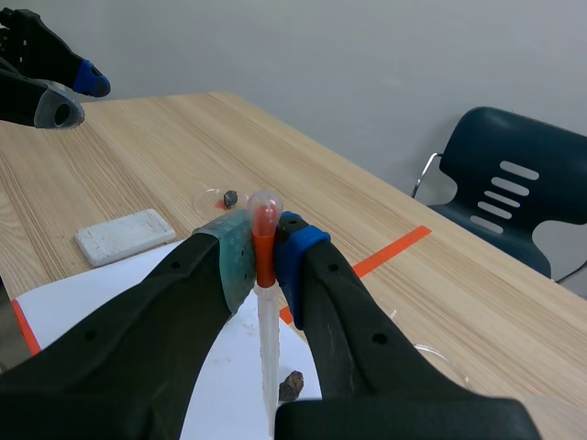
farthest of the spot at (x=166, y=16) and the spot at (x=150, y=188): The spot at (x=166, y=16).
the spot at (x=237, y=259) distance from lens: 0.106 metres.
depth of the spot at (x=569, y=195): 0.981 metres.
